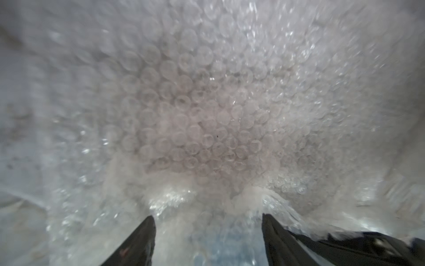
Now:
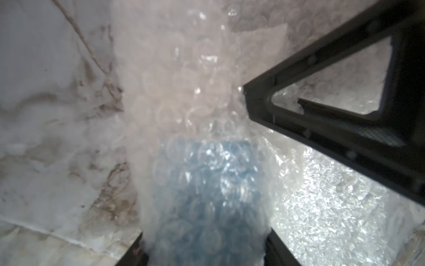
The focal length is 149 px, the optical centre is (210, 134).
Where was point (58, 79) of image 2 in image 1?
[125, 47]
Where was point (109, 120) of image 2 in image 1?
[168, 110]
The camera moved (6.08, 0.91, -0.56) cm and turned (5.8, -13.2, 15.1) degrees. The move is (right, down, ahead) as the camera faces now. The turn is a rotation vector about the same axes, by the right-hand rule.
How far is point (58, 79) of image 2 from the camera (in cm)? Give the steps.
Same point in image 1: (125, 47)
Lens distortion: small, but non-square pixels can throw off triangulation
Estimated depth: about 9.1 cm
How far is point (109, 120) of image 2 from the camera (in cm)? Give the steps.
Same point in image 1: (168, 110)
Lens distortion: small
Without the rotation = (168, 110) rotated by (-5.8, 13.2, -15.1) degrees = (201, 133)
Disparity in x = 201 - 109 = 92 px
Pixels from centre = 201 - 210 = -9 px
Depth = (focal length * move right - pixels from centre * move ahead) / disparity = (149 * 6.08 - (-9) * (-0.56)) / 92 = (905.92 - 5.04) / 92 = 900.88 / 92 = 9.8 cm
